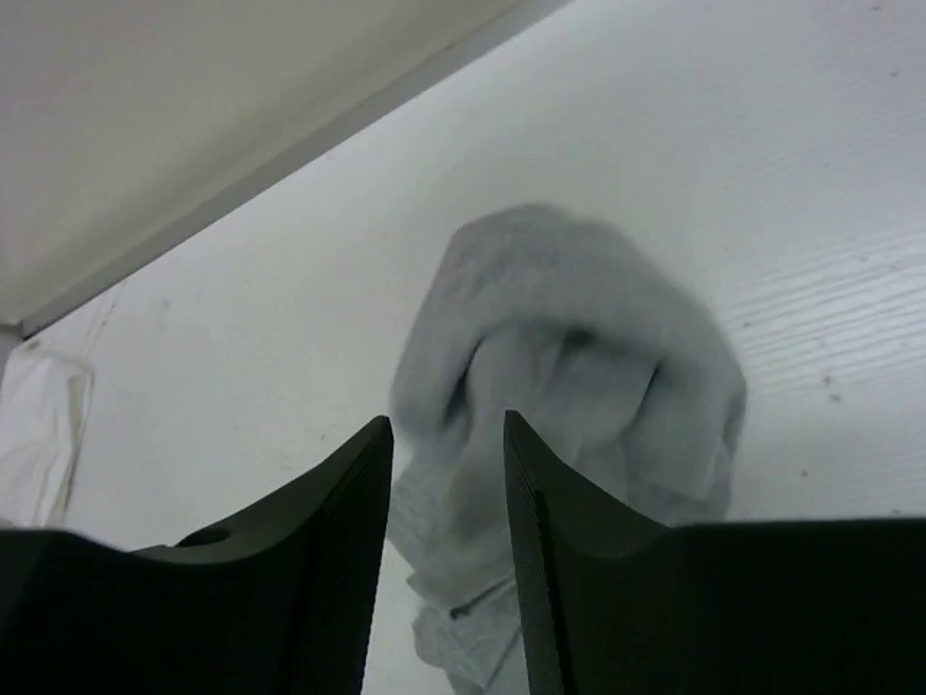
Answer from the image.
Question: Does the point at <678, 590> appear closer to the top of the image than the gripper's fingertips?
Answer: No

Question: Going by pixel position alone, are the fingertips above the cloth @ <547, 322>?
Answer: No

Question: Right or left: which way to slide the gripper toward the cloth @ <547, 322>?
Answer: Right

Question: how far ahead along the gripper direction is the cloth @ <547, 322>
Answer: 11.9 cm

